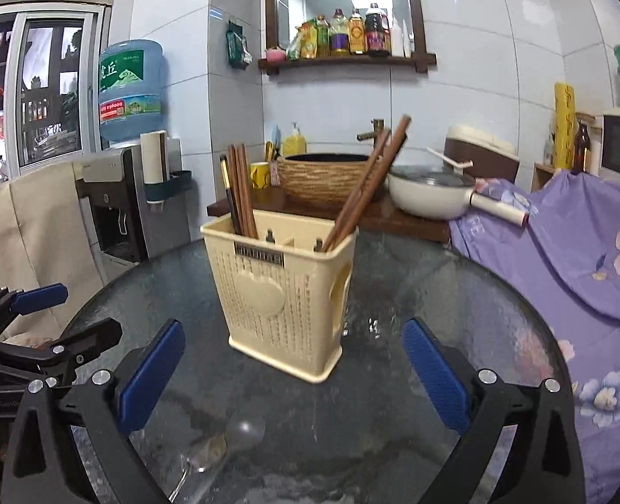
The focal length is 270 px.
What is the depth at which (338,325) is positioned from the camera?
0.889 ft

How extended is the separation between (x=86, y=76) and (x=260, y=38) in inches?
32.56

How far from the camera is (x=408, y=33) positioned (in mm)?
789

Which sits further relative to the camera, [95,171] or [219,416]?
[95,171]

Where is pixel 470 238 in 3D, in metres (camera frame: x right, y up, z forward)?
(0.444, 0.034, 0.656)

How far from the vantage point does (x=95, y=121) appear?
786mm

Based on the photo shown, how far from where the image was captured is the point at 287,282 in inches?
8.82

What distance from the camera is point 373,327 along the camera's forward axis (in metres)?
0.353

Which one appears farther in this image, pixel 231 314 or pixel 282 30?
pixel 282 30

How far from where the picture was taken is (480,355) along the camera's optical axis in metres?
0.283

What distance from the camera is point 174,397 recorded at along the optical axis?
23.6cm

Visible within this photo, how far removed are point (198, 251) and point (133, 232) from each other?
0.423 meters

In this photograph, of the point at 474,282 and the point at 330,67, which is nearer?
the point at 474,282

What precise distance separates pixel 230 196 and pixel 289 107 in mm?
1018

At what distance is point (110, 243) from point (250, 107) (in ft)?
2.770

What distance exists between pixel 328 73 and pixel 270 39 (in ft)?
1.099

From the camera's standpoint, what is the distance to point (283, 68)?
3.351ft

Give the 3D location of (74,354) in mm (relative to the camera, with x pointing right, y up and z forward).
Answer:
(-123, -57, 95)

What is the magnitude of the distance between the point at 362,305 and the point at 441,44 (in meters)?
1.118

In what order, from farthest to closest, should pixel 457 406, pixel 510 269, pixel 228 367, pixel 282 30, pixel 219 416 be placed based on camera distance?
pixel 282 30
pixel 510 269
pixel 228 367
pixel 219 416
pixel 457 406

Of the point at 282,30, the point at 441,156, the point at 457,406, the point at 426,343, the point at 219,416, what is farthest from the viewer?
the point at 282,30

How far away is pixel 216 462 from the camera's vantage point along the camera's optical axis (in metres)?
0.177

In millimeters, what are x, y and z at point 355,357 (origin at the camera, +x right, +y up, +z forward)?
(55, -126, 304)
